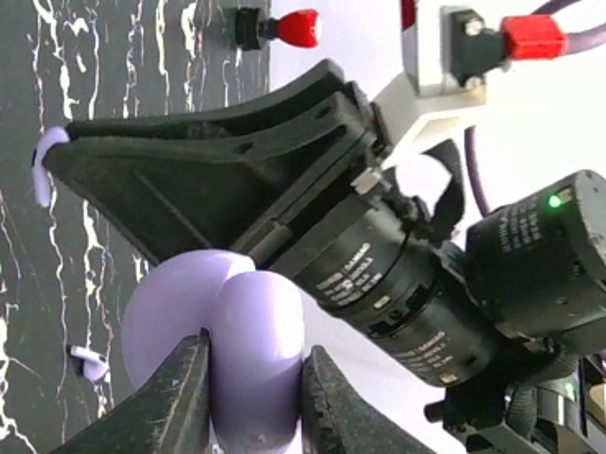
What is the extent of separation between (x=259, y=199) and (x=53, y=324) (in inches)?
6.94

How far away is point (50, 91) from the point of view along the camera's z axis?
341 millimetres

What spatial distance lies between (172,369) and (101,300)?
0.308 metres

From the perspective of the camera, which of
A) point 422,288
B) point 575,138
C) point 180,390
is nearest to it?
point 180,390

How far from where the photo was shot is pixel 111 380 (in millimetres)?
426

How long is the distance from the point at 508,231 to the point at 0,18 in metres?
0.248

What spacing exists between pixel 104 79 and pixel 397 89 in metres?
0.214

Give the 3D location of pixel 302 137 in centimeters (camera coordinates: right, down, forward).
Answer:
(-0.1, -3.2, 23.3)

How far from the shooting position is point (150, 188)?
0.821 ft

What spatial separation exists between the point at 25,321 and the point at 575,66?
62.9 centimetres

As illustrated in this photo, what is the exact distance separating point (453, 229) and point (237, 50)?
1.412ft

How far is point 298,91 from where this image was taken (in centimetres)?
26.7

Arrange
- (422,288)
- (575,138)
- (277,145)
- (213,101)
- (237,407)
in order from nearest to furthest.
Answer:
(237,407) < (277,145) < (422,288) < (213,101) < (575,138)

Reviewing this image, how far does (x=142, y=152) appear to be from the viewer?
9.57 inches

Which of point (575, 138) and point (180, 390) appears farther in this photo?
point (575, 138)

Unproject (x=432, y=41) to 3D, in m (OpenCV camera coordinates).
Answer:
(0.045, -0.065, 0.236)

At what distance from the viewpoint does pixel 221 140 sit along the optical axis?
9.76 inches

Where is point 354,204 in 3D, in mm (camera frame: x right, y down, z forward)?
(19, -8, 240)

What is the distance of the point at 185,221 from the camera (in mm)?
256

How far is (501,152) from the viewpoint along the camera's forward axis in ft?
2.473

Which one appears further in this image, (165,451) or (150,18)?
(150,18)

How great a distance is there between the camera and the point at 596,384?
1.123 feet

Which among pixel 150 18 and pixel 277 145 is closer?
pixel 277 145
